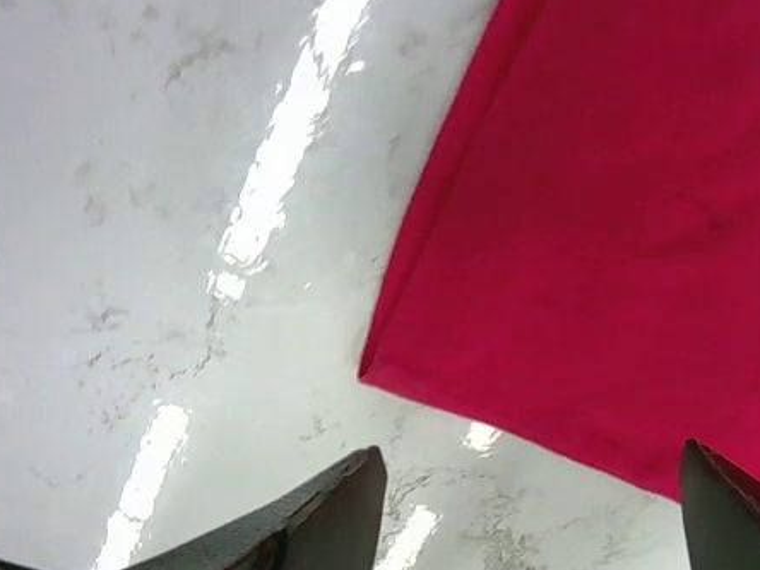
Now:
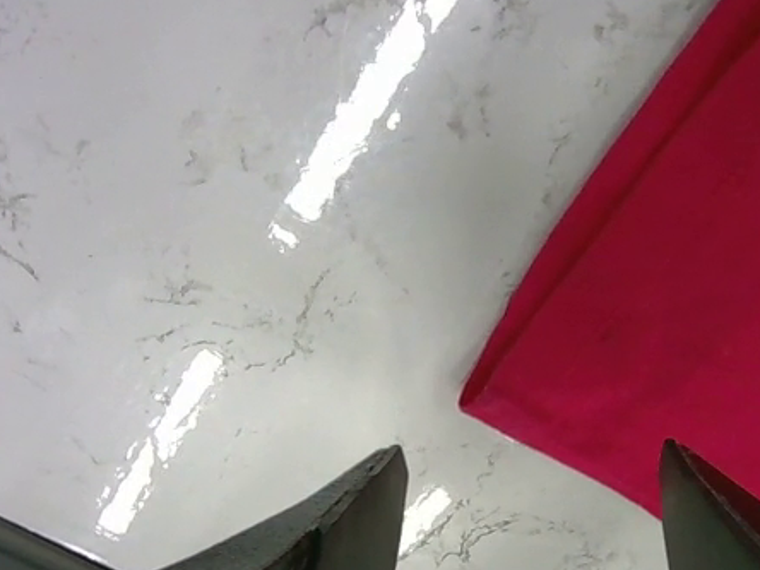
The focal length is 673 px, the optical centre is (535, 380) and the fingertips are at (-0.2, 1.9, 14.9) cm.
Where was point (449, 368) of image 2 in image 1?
[345, 348]
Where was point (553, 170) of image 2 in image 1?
[393, 167]
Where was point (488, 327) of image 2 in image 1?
[369, 307]
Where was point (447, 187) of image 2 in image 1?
[312, 196]
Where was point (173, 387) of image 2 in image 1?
[110, 405]
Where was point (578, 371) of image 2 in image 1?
[452, 332]
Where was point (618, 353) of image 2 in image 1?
[482, 311]
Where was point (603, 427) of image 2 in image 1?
[485, 376]
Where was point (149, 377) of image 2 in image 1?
[87, 399]
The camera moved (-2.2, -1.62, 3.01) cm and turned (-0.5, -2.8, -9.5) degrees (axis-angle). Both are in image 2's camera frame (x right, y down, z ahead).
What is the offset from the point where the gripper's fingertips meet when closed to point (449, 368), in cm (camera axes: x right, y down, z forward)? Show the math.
Same point in image 1: (345, 348)
Lens distortion: small
Without the rotation = (345, 348) rotated by (0.5, 2.8, 9.5) degrees = (388, 315)
Disparity in x = 388 − 449 = -61 px
Pixels from centre = 388 − 535 = -147 px
Depth = (focal length × move right − pixels from centre × move ahead) / disparity = (673 × (-2.2) − (-147) × 3.01) / (-61) = (-1480.6 − (-442.47)) / (-61) = -1038.13 / (-61) = 17.0 cm
Right of the camera = (x − centre x) × depth / focal length = (449 − 535) × 17.0 / 673 = -2.2 cm
Down from the camera = (y − centre y) × depth / focal length = (368 − 380) × 17.0 / 673 = -0.3 cm
Offset = (right, down, depth) − fingertips = (-2.2, -0.3, 17.0) − (-0.2, 1.9, 14.9) = (-2.0, -2.2, 2.1) cm
Is that point where the fingertips would close? no
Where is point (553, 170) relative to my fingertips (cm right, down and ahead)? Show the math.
Same point in image 1: (393, 167)
Lens distortion: small
Without the rotation = (393, 167) rotated by (0.5, 2.8, 9.5) degrees = (464, 144)
Disparity in x = 464 − 553 = -89 px
Pixels from centre = 464 − 535 = -71 px
Depth = (focal length × move right − pixels from centre × move ahead) / disparity = (673 × (-2.2) − (-71) × 3.01) / (-89) = (-1480.6 − (-213.71)) / (-89) = -1266.89 / (-89) = 14.2 cm
Right of the camera = (x − centre x) × depth / focal length = (553 − 535) × 14.2 / 673 = 0.4 cm
Down from the camera = (y − centre y) × depth / focal length = (170 − 380) × 14.2 / 673 = -4.4 cm
Offset = (right, down, depth) − fingertips = (0.4, -4.4, 14.2) − (-0.2, 1.9, 14.9) = (0.6, -6.3, -0.7) cm
Is that point where the fingertips would close? no
